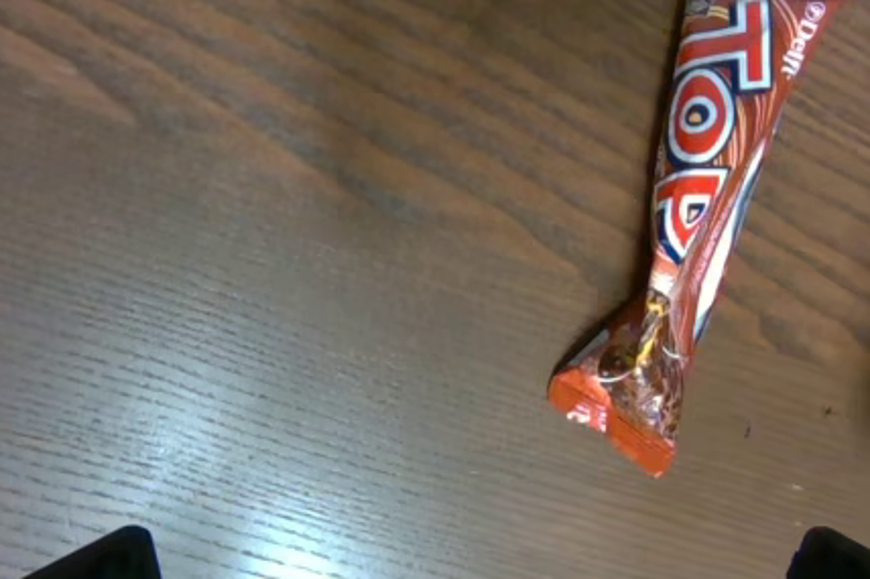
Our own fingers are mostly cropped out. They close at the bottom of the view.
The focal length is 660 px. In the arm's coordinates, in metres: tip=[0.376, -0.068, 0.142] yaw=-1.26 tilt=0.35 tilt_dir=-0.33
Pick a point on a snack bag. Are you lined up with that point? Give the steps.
Snack bag: pixel (755, 21)
Going straight down, the gripper lands at: (380, 350)
Error right in the image ≈ 0.120 m
Error up in the image ≈ 0.113 m
Image right, in the arm's axes = (cos(yaw), sin(yaw)) = (cos(-1.26), sin(-1.26)) = (0.306, -0.952)
Image up, in the arm's axes = (-sin(yaw), cos(yaw)) = (0.952, 0.306)
Move = error right × image right + error up × image up = 0.120 × (0.306, -0.952) + 0.113 × (0.952, 0.306) = (0.144, -0.080) m
Goal = tip + move = (0.376, -0.068) + (0.144, -0.080) = (0.520, -0.148) m
Distance to move = √(0.144² + (-0.080)²) = 0.165 m
Lined up (within 0.02 m)? 0.165 ≥ 0.02, so no
